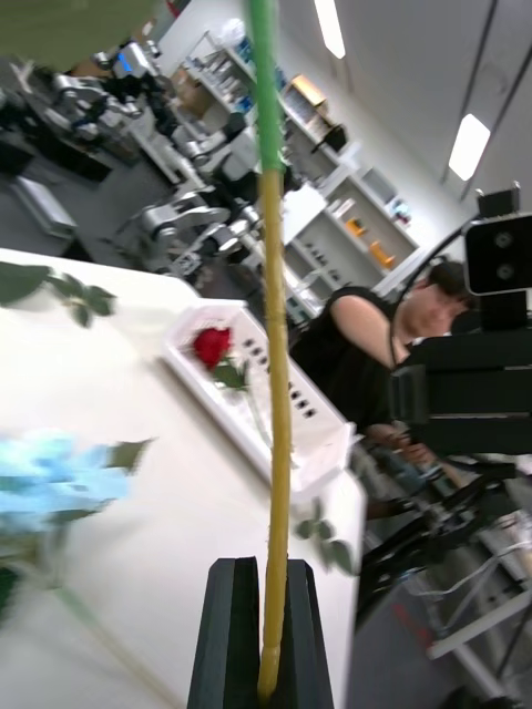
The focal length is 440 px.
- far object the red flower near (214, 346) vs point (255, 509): The red flower near (214, 346)
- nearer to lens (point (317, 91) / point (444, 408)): Point (444, 408)
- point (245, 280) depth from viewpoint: 5.48 m
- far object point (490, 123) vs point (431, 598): Point (490, 123)
